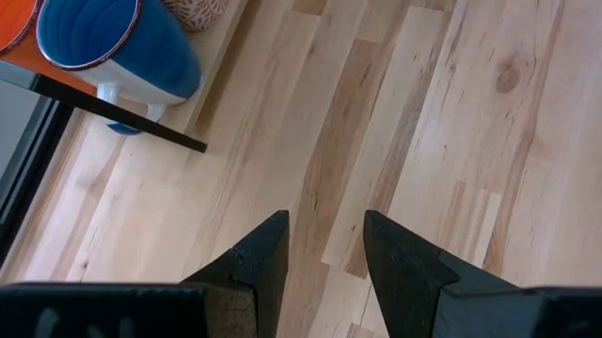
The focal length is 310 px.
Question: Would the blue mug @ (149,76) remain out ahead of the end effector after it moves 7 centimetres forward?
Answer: Yep

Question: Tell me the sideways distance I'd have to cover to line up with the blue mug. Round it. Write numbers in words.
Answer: Thirteen centimetres to the left

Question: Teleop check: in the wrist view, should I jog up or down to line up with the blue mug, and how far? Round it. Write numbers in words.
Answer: Five centimetres up

